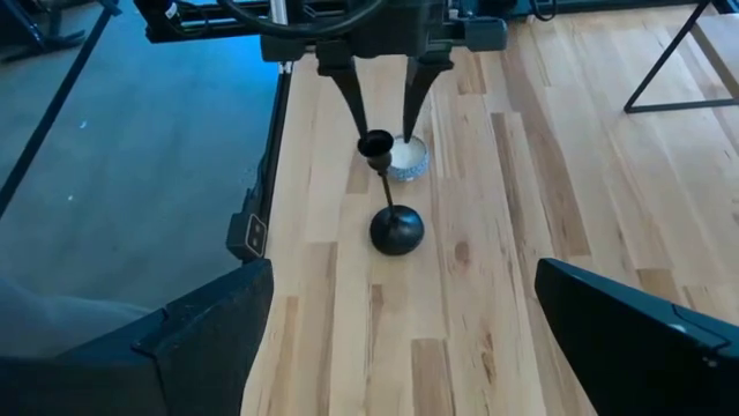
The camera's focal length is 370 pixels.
<question>Can you confirm the jaws are lined up with the small blue patterned bowl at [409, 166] to within 3 cm?</question>
<answer>No</answer>
<question>Can you confirm the jaws are lined up with the candle stick holder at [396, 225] to within 5 cm?</question>
<answer>No</answer>
<question>Teleop check — nudging the hand 70 cm forward, would it still be short of the small blue patterned bowl?</question>
<answer>No</answer>
